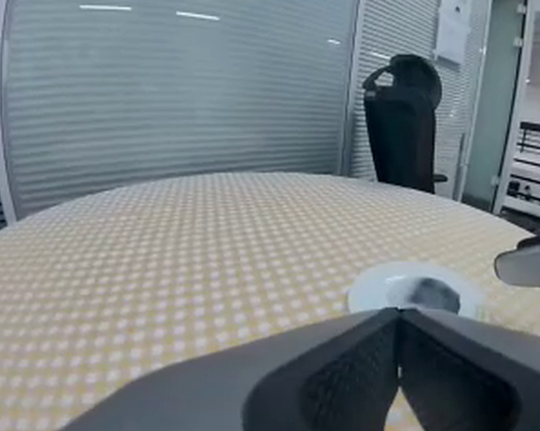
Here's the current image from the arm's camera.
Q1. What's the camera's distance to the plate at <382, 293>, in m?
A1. It's about 0.274 m away.

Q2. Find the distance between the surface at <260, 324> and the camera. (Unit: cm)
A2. Somewhere near 27.5 cm.

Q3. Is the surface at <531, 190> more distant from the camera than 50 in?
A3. Yep

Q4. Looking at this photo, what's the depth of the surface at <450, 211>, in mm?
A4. Depth: 476 mm.

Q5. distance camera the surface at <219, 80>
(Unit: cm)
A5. Roughly 78.0 cm.

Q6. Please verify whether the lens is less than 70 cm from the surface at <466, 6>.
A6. Nope

